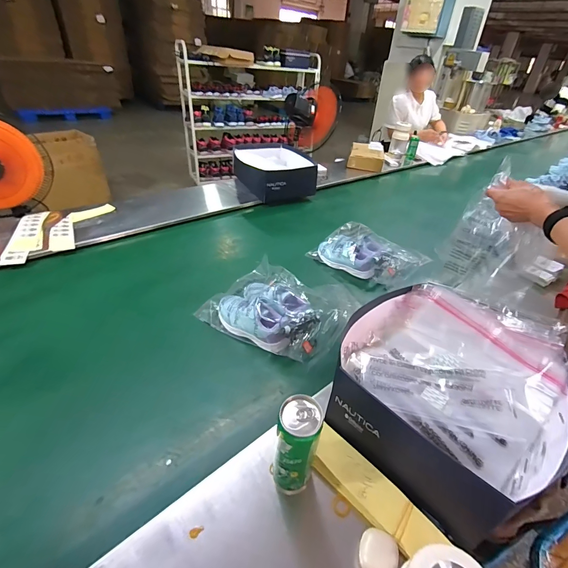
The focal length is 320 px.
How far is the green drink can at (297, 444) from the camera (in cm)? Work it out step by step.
Edges: (303, 394), (291, 494)
Real size ≈ 13.7 cm
Size in the image = √((303 − 291)² + (494 − 394)²) = 101 px
Distance from the camera = focal length × real size ÷ size in the image = 320 × 13.7 ÷ 101 = 43.4 cm
